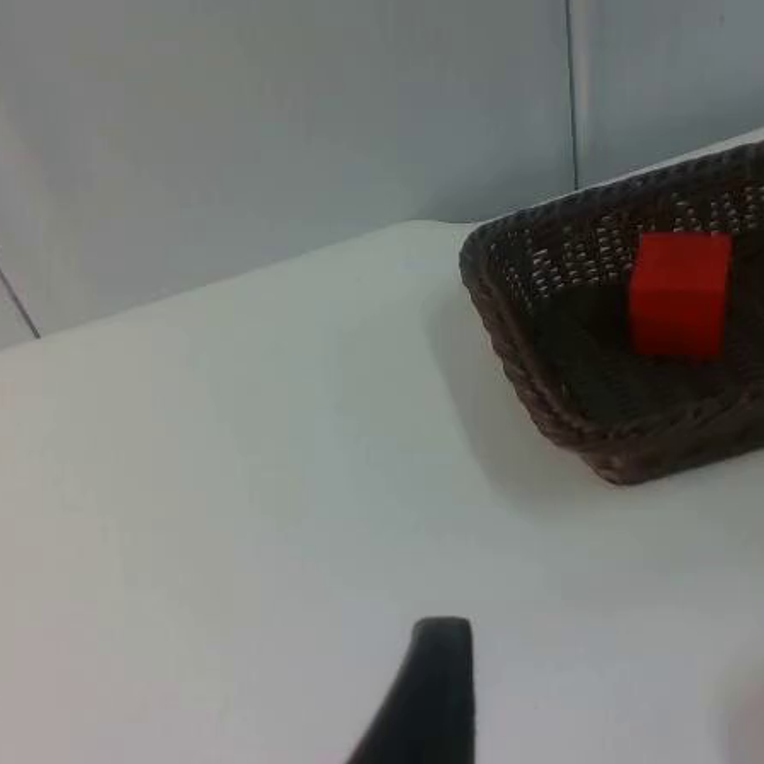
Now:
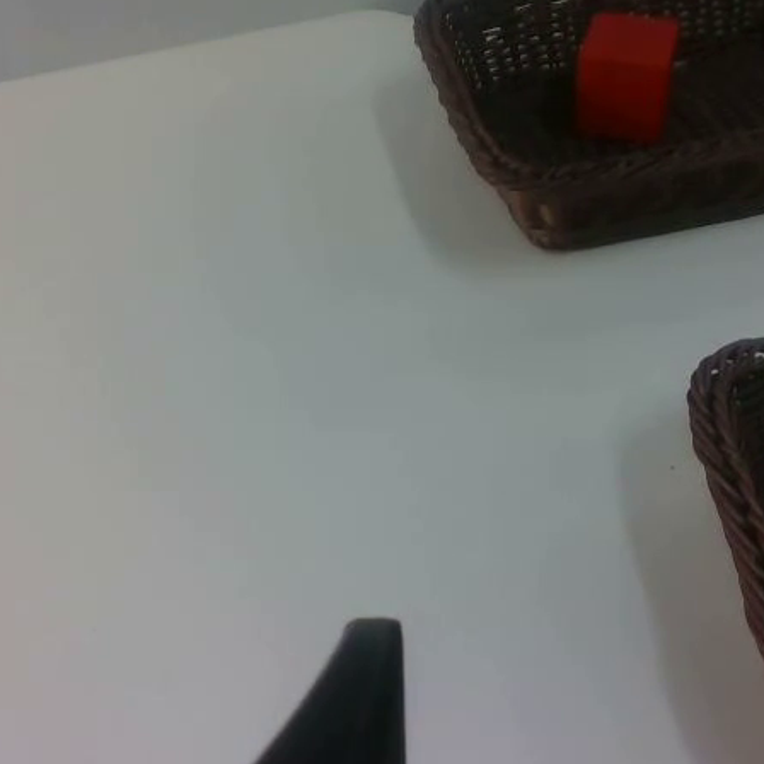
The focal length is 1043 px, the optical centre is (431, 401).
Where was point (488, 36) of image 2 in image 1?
[535, 259]
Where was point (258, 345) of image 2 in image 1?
[331, 618]
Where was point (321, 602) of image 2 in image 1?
out of view
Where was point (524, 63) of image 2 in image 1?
[573, 279]
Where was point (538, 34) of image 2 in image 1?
[585, 251]
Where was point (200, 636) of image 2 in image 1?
out of view
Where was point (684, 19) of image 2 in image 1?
[733, 218]
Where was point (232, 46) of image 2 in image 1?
[281, 273]
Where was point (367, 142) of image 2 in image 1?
[422, 370]
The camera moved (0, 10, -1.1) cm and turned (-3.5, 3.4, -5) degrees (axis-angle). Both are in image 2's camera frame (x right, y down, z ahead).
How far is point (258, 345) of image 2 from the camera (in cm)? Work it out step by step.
Match in image 1: (331, 618)
Lens distortion: small
Without the rotation = (331, 618) rotated by (3.5, -3.4, 5) degrees = (254, 542)
Shift in y = 542 - 345 = 197 px
Pixels from centre = 542 - 401 = 141 px
Depth = (focal length * move down - pixels from centre * move ahead) / shift = (1043 * 10 - 141 * (-1.1)) / 197 = (10430 - (-155.1)) / 197 = 10585.1 / 197 = 53.7 cm
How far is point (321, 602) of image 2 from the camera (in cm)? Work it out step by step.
Match in image 1: out of view, so can't triangulate
Depth: about 44.4 cm
